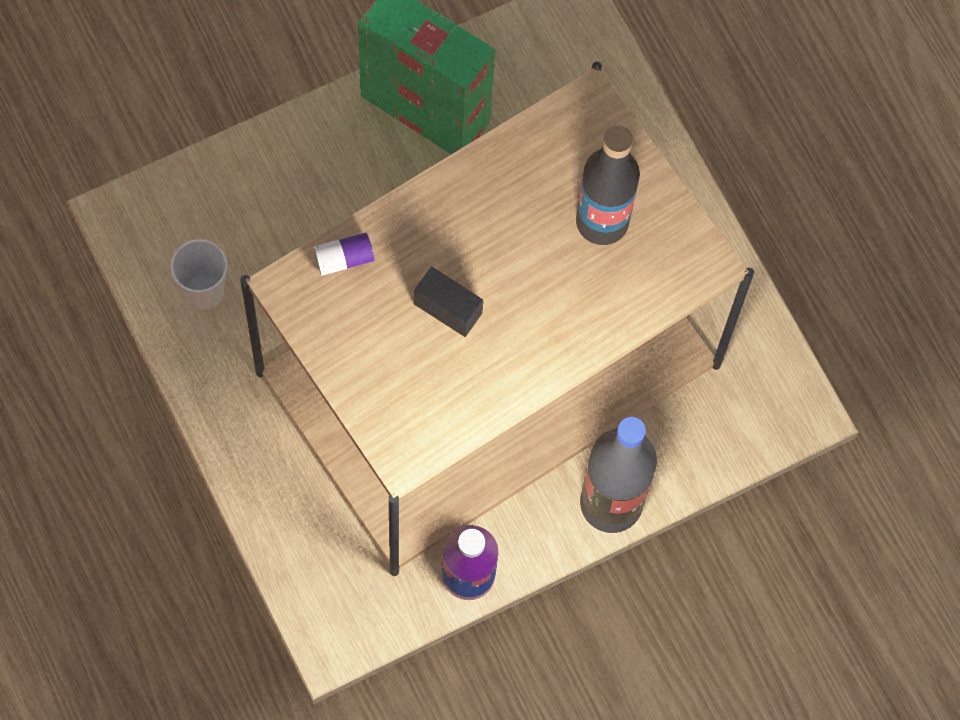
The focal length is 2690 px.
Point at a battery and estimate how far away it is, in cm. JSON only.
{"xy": [343, 253], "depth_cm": 293.9}
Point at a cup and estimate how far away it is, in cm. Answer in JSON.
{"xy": [200, 272], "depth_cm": 330.3}
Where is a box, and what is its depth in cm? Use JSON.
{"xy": [448, 301], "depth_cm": 290.8}
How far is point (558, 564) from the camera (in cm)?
321.0
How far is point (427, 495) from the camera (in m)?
3.21
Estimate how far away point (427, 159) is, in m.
3.37
